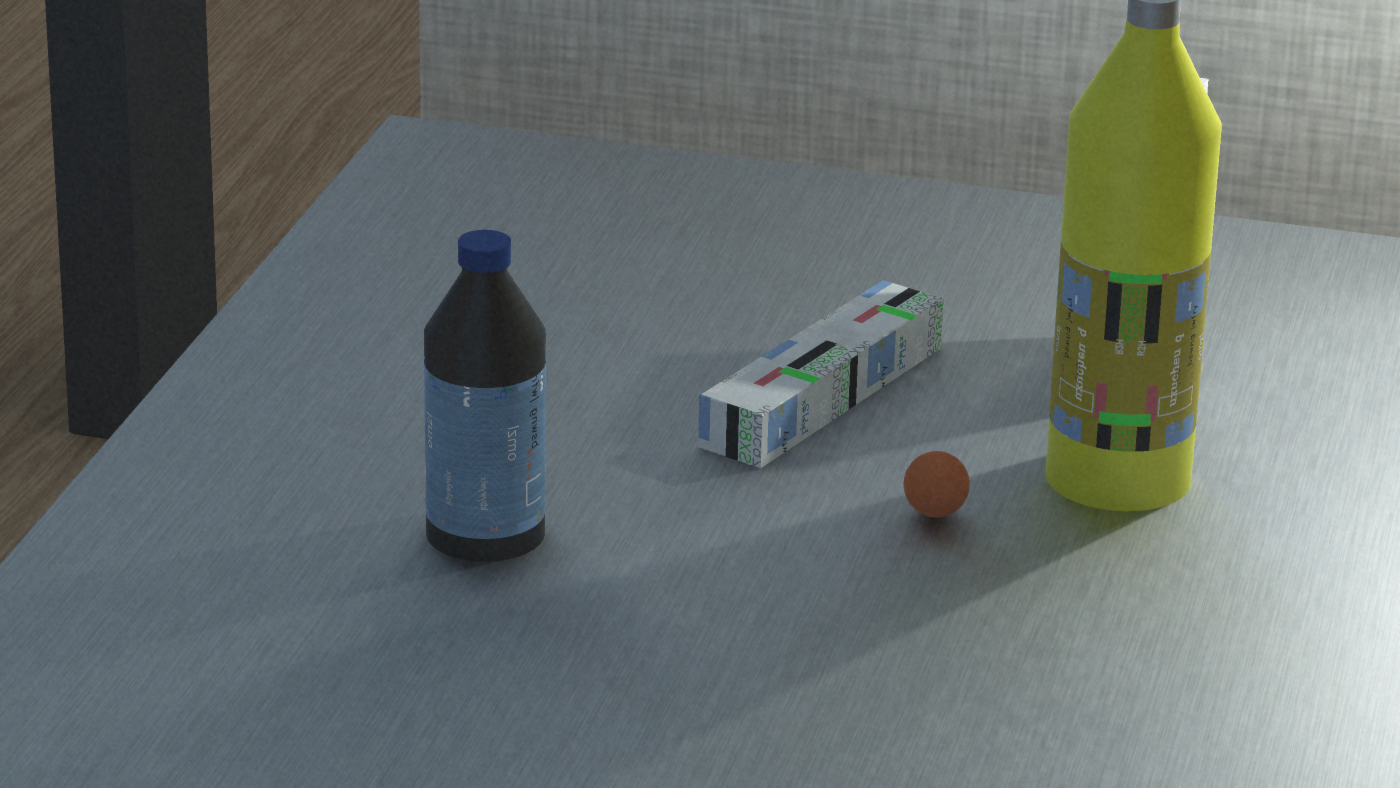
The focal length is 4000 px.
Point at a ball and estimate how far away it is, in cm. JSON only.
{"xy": [936, 484], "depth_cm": 234.4}
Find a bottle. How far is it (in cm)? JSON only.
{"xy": [1133, 272], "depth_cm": 231.0}
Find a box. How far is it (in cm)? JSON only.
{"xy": [819, 373], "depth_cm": 245.4}
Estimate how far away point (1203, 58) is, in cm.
283.6
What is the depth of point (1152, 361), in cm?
233.6
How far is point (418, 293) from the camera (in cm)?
263.1
